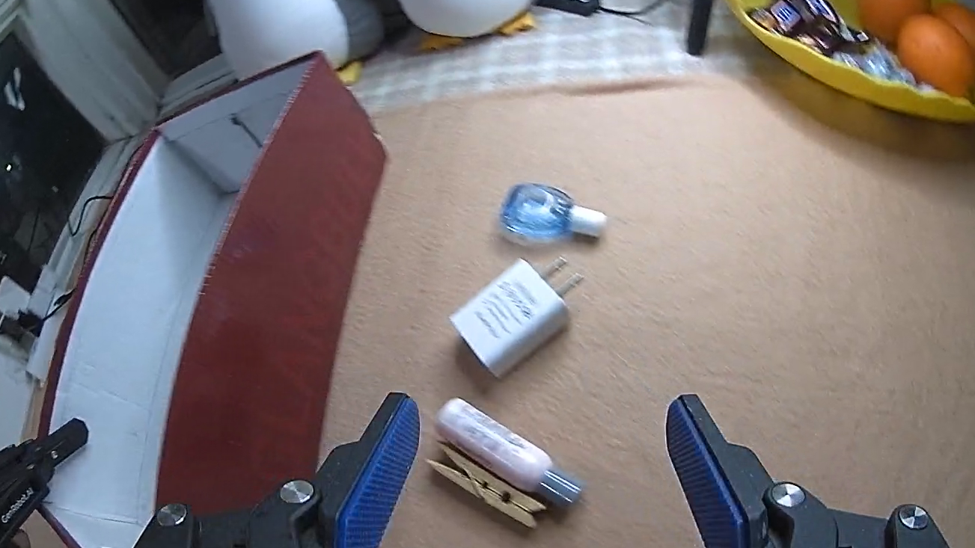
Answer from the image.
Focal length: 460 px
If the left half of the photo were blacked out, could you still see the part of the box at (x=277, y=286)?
no

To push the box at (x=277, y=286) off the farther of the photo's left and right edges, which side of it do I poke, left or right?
left

